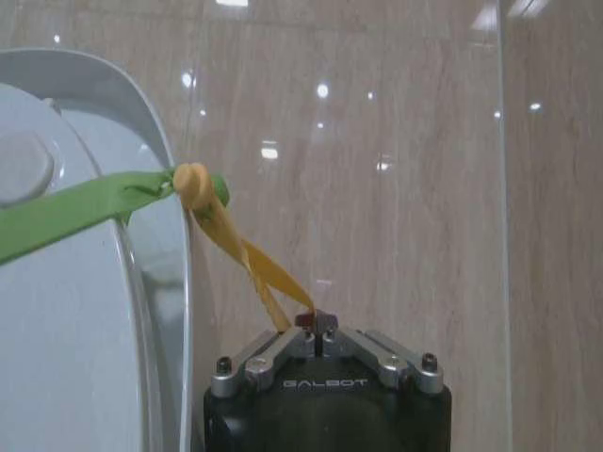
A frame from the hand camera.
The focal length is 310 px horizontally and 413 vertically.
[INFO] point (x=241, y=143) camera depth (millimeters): 618
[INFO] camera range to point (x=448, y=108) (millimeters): 625
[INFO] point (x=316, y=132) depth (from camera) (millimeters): 620
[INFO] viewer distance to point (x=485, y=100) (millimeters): 627
